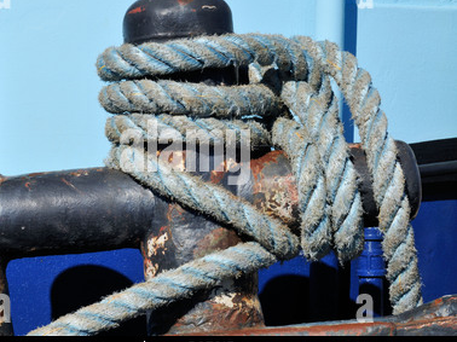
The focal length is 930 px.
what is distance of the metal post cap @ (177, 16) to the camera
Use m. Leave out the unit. 1.172
